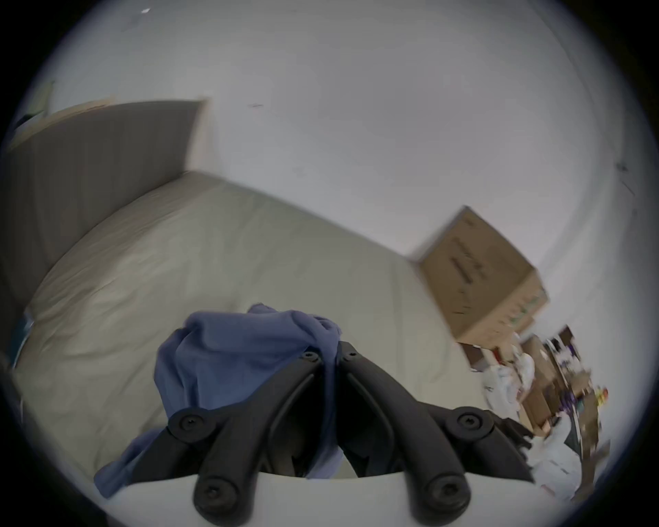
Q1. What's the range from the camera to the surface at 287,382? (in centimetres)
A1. about 7.1 cm

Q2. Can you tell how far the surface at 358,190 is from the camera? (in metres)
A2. about 0.918 m

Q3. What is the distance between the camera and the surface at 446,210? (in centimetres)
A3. about 97.3 cm

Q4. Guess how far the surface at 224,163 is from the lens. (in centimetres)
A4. about 80.0 cm

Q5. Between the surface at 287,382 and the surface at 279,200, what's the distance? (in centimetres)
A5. about 95.7 cm

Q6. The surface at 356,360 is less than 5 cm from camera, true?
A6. no

